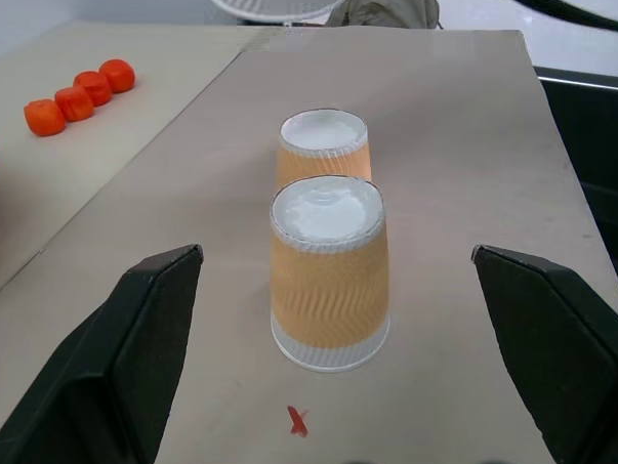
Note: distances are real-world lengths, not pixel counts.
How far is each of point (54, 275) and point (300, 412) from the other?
197mm

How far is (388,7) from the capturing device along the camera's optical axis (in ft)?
3.43

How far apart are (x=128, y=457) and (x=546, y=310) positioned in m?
0.08

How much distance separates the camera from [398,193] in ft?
1.04

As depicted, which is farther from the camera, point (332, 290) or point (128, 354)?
point (332, 290)

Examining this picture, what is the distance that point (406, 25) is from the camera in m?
1.06

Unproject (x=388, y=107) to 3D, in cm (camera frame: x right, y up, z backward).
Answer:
(8.4, 13.2, -42.6)

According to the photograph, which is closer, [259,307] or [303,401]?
[303,401]

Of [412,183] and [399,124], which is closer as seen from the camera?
[412,183]

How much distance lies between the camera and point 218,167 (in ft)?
1.18

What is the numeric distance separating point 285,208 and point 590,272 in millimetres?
200

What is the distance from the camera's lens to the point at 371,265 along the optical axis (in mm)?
181

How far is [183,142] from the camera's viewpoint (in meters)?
0.40

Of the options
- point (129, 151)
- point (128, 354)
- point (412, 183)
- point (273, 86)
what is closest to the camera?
point (128, 354)

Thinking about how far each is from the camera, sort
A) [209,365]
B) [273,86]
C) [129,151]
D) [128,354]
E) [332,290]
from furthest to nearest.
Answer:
[273,86], [129,151], [209,365], [332,290], [128,354]

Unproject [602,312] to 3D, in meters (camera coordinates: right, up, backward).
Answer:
(0.049, -0.014, -0.067)

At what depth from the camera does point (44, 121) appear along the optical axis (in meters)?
0.41

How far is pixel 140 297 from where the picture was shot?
0.227 feet

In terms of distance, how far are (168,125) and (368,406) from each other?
351 millimetres

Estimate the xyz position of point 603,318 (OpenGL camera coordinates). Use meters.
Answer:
(0.048, -0.014, -0.066)

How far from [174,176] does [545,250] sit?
293 mm

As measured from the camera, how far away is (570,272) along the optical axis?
0.246ft

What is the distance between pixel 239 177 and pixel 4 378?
211mm
